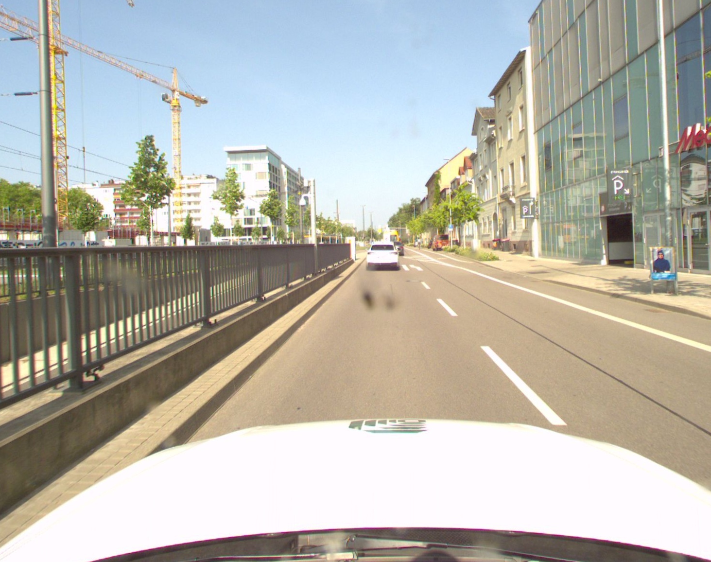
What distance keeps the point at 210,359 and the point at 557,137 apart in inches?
1153

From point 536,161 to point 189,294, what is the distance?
3311 cm

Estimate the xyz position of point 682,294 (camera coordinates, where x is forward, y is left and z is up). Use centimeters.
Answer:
(1180, -844, -34)

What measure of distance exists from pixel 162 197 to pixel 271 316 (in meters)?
12.5

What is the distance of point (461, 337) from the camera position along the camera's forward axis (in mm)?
7634

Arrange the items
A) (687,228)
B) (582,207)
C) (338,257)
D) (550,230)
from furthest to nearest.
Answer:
1. (550,230)
2. (582,207)
3. (338,257)
4. (687,228)

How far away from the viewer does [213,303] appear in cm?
626

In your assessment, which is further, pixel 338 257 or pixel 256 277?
pixel 338 257

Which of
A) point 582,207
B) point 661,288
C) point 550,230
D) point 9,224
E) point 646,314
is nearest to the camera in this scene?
point 646,314

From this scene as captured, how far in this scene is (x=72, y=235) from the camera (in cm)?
6945

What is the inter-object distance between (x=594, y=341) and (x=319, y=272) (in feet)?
31.6

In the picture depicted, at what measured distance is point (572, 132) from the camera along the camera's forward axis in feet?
86.8

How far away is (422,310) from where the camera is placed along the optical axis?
10871mm

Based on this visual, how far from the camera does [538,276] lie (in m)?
20.5

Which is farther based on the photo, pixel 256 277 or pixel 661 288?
pixel 661 288

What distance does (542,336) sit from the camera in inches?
305

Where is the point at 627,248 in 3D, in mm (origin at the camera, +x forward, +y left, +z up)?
(23820, -14237, 1695)

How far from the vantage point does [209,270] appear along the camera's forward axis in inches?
244

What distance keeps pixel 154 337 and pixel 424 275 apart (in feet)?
59.8

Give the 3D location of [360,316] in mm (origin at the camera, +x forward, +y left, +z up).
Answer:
(9987, -117, -725)

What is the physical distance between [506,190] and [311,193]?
28.6 m

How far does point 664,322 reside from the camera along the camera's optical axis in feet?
28.9

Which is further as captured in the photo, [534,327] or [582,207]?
[582,207]
